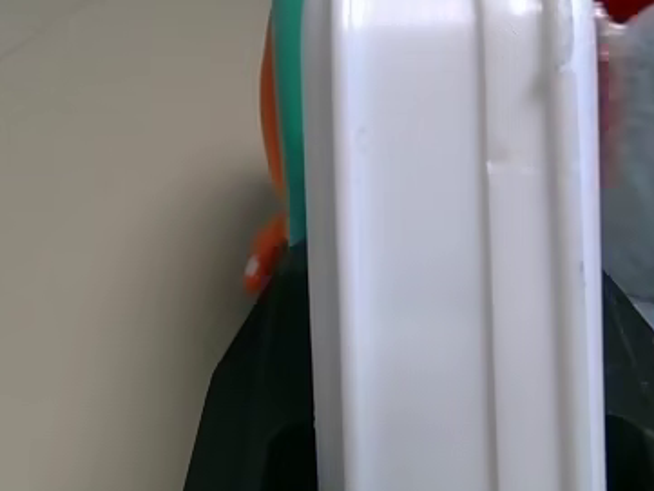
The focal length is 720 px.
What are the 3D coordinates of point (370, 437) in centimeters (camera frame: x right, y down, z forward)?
(0.4, 1.8, 6.9)

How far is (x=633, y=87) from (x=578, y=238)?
125 millimetres

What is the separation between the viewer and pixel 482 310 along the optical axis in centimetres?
6.8

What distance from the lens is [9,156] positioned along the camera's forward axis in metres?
0.47

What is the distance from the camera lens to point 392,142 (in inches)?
2.69

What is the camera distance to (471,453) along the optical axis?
2.69 inches

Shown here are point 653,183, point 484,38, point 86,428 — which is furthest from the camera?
point 86,428

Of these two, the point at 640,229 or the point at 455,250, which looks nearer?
the point at 455,250

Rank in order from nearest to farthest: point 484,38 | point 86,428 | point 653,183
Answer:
point 484,38 → point 653,183 → point 86,428

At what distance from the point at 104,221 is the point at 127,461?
16.6cm

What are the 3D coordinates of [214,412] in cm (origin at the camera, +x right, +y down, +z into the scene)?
(-1.2, 1.8, 8.0)

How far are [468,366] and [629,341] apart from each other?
26mm

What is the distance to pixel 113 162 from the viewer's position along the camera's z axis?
18.95 inches

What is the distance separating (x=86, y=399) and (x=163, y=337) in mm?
49

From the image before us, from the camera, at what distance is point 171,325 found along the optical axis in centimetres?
37.6

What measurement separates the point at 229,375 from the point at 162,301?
1.024ft

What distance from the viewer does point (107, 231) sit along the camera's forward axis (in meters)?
0.43

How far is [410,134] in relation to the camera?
2.69 inches

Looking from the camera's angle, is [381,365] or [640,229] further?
[640,229]

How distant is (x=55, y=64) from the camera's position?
57.7 centimetres

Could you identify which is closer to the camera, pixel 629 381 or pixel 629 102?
pixel 629 381

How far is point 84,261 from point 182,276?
54mm

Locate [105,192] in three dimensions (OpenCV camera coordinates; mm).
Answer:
(-136, -33, 454)
